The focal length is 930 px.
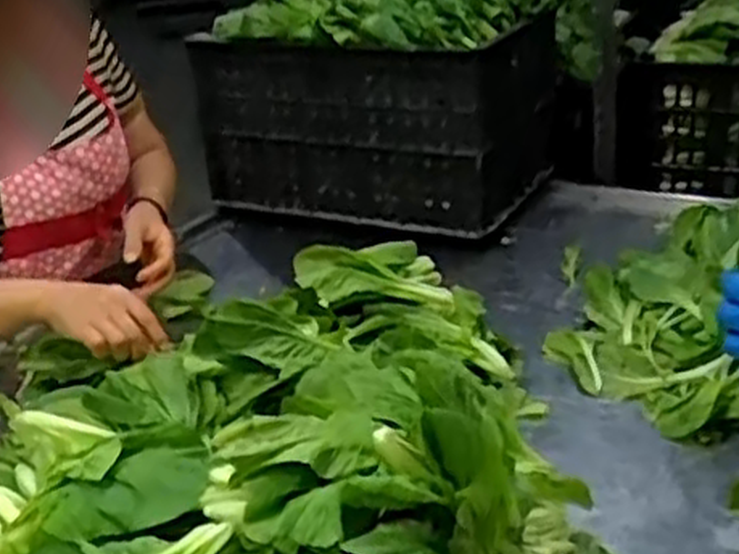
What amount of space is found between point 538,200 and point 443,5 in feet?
1.202

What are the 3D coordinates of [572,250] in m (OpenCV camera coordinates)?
(0.255, -0.034, 1.176)

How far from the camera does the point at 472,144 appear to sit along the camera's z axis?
1196 mm

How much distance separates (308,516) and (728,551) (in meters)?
0.359

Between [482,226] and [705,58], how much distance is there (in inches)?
16.85

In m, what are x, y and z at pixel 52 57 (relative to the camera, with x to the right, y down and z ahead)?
(-0.415, -0.288, 1.216)

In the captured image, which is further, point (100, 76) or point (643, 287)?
point (100, 76)

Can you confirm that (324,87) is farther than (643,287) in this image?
Yes

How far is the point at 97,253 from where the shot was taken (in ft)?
3.845

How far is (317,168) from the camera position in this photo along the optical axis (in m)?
1.326

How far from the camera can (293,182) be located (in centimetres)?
135.9

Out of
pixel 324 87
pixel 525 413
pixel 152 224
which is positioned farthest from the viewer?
pixel 324 87

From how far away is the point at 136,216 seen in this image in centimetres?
112.9

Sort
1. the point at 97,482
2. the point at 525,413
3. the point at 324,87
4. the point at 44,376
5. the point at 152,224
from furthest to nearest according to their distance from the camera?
the point at 324,87, the point at 152,224, the point at 44,376, the point at 525,413, the point at 97,482

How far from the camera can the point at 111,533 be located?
0.646 m

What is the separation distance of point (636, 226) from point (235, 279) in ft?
1.798

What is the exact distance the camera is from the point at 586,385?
96.5 centimetres

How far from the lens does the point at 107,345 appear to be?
36.96 inches

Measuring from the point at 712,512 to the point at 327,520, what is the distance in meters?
0.359

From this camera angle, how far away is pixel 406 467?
0.588 metres

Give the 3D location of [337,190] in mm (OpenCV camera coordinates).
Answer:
(-46, -123, 1329)

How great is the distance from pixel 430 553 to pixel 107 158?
74.2cm

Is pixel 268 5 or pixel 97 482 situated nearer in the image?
pixel 97 482
